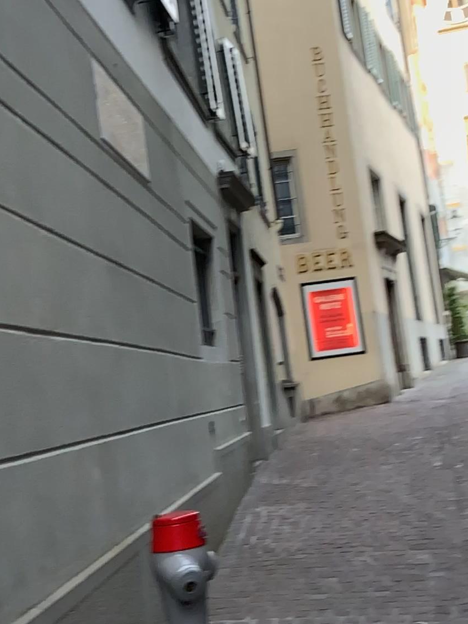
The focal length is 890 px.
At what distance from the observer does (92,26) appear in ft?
15.3

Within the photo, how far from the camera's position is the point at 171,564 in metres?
3.29

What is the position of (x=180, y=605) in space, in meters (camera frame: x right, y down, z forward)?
(-0.20, 1.09, 3.32)

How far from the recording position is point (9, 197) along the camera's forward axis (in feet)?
10.1

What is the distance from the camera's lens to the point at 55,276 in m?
3.44

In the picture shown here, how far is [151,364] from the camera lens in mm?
4881

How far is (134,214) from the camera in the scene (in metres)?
4.94

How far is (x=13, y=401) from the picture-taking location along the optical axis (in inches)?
111

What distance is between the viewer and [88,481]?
11.4 feet

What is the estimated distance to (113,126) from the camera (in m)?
4.78
